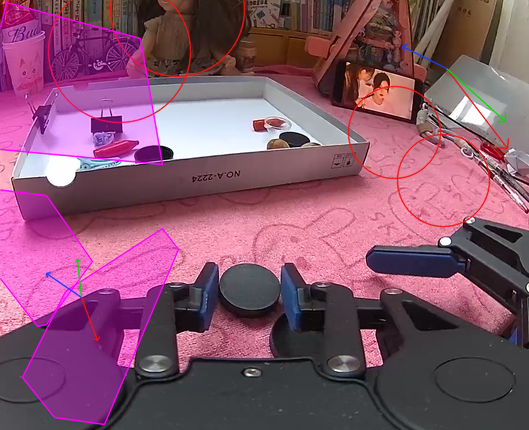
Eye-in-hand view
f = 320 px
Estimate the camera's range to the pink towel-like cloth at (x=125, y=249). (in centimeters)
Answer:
~18.7 cm.
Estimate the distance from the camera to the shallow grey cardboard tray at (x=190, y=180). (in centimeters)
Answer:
~22.6 cm.
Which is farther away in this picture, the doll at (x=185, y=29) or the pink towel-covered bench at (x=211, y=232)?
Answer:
The doll.
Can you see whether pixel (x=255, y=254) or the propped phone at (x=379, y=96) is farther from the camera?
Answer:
The propped phone at (x=379, y=96).
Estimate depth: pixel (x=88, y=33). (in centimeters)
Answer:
~45.6 cm.
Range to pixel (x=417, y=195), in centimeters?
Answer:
~29.8 cm.
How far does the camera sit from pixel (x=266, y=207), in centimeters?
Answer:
~24.7 cm.
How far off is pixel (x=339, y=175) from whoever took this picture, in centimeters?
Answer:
~29.6 cm.
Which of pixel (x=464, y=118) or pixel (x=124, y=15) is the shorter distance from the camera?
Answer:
Pixel (x=124, y=15).
